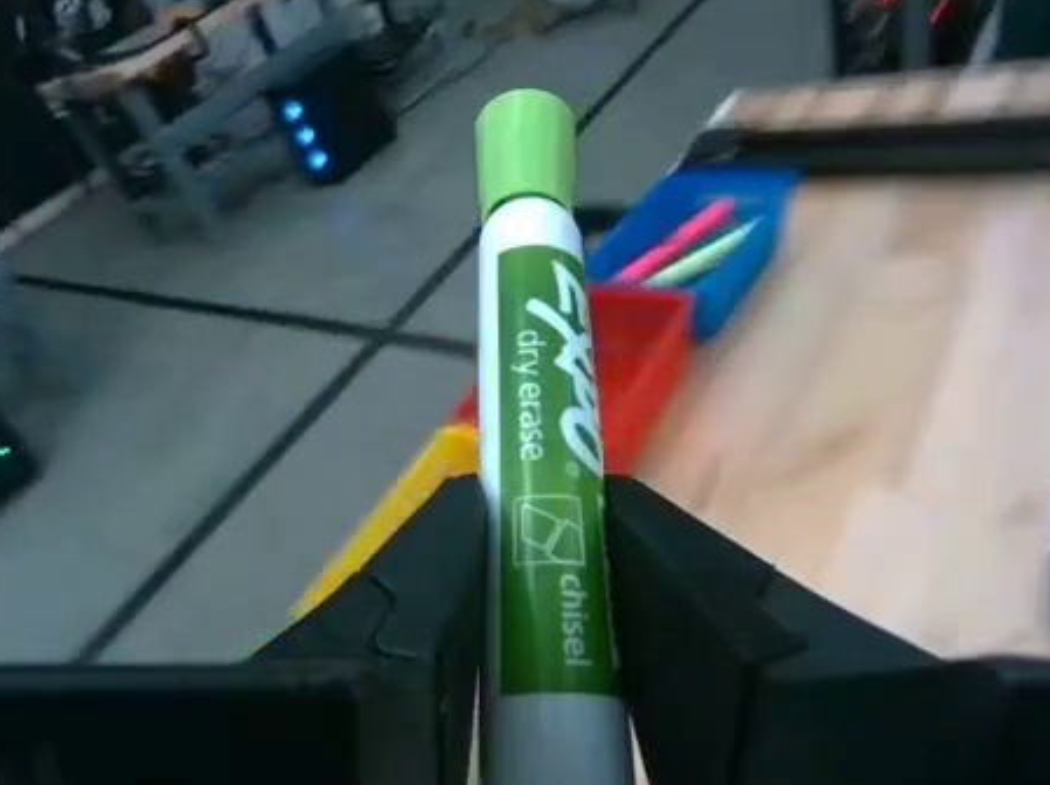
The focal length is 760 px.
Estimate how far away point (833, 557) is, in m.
0.400
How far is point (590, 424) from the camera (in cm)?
10.2
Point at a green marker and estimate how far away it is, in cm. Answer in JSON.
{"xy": [534, 424], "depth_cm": 9.9}
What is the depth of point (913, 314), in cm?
50.9
